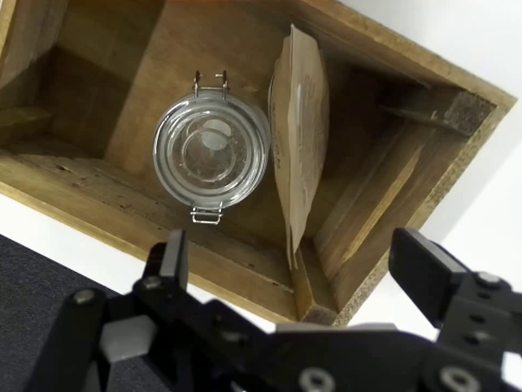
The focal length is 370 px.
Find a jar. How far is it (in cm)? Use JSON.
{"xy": [211, 148], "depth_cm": 29.6}
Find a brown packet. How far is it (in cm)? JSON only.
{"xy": [298, 94], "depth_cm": 19.7}
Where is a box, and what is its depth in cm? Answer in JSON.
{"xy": [61, 74], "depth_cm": 38.7}
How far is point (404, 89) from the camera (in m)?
0.320
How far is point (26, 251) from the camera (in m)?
1.346
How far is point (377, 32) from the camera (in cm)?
22.7
